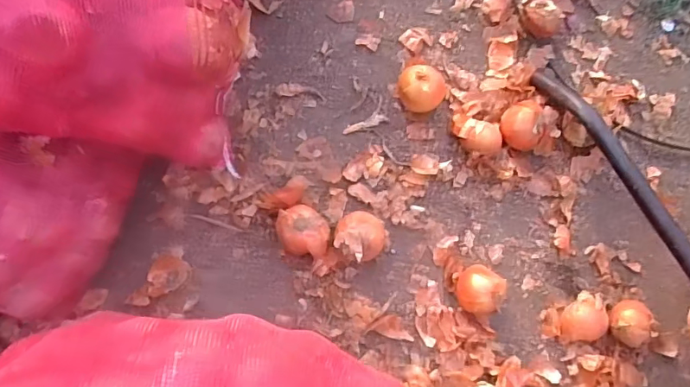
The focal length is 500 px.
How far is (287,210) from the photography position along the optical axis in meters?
0.842

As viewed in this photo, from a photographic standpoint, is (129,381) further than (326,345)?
No

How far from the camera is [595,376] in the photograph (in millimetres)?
895

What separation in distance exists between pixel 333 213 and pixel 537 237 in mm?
383

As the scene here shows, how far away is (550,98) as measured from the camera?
0.930 metres

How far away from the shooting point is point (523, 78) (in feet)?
3.110

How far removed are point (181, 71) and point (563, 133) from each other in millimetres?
692

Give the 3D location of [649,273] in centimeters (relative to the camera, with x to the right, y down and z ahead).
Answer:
(59.2, 15.5, 98.0)

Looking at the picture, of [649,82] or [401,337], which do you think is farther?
[649,82]

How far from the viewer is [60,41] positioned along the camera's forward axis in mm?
546

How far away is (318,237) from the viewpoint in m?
0.829

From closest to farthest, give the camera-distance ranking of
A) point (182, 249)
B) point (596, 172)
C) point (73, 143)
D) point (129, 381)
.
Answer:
point (129, 381)
point (73, 143)
point (182, 249)
point (596, 172)

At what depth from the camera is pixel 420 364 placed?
0.885 m

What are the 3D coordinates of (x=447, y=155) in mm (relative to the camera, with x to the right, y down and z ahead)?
(189, -69, 931)

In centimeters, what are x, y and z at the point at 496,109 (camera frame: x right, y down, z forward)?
(28.0, -15.5, 93.0)

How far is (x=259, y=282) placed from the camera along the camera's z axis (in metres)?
0.866

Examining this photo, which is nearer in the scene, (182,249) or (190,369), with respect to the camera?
(190,369)

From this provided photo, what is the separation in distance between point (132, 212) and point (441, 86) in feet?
1.886

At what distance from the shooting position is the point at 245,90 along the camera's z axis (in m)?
0.910

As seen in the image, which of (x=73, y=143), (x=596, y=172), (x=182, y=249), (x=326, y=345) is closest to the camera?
(x=326, y=345)

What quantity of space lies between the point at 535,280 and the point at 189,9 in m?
0.737

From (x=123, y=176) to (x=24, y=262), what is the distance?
181 millimetres

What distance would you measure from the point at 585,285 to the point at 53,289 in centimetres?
88.9
